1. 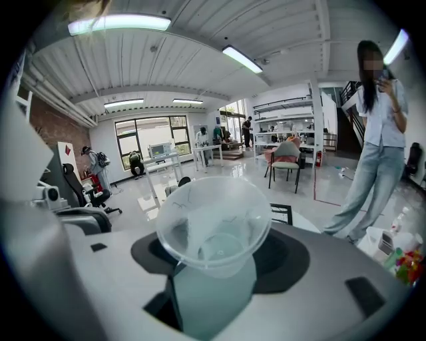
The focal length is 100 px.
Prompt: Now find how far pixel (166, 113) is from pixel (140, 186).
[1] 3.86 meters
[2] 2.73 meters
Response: 1

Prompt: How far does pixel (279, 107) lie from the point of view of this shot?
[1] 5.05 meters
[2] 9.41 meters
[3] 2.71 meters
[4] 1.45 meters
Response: 3

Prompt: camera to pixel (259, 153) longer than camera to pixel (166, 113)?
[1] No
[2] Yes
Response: 1

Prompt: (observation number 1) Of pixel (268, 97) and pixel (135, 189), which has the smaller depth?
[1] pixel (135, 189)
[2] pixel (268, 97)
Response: 1

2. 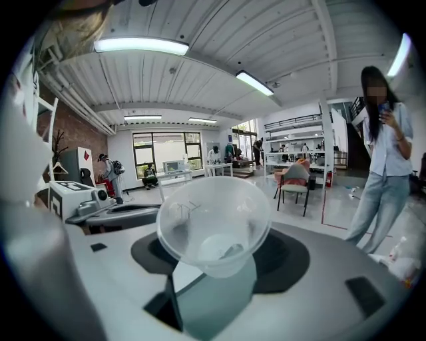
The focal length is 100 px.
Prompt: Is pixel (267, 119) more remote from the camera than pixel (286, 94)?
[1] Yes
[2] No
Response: 1

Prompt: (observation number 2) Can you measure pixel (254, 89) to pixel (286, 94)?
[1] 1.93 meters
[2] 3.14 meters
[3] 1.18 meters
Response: 3

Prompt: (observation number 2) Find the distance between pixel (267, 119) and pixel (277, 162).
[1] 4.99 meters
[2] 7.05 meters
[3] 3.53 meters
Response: 2

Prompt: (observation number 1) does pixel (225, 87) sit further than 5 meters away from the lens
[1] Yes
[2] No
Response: 2

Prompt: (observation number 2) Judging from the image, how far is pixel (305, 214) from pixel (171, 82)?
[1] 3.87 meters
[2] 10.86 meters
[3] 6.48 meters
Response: 1

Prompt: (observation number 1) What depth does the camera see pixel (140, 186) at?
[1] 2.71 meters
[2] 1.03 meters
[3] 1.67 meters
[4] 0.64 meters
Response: 1

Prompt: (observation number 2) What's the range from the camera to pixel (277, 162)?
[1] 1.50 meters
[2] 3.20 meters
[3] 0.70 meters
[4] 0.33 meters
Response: 2

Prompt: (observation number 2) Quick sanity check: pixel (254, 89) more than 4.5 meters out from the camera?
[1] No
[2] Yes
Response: 1

